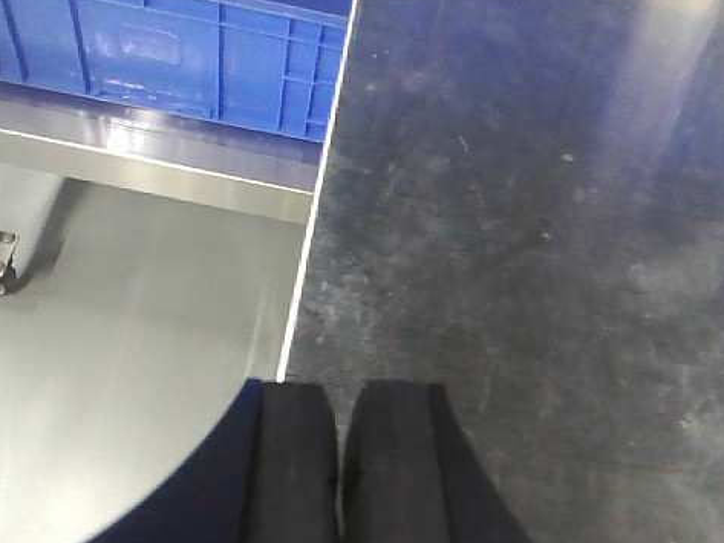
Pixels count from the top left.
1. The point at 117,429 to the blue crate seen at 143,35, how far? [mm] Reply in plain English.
Straight-line distance, the point at 117,429 to the blue crate seen at 143,35: 573 millimetres.
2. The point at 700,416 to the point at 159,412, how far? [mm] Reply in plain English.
Straight-line distance, the point at 700,416 to the point at 159,412: 931 millimetres.
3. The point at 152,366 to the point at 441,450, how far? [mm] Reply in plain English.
Straight-line distance, the point at 152,366 to the point at 441,450: 1067 millimetres.
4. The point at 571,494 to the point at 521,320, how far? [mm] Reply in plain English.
Straight-line distance, the point at 571,494 to the point at 521,320: 58 millimetres.
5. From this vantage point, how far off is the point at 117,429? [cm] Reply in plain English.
From the viewpoint of this photo, the point at 117,429 is 106 centimetres away.
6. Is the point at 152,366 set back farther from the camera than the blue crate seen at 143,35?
Yes
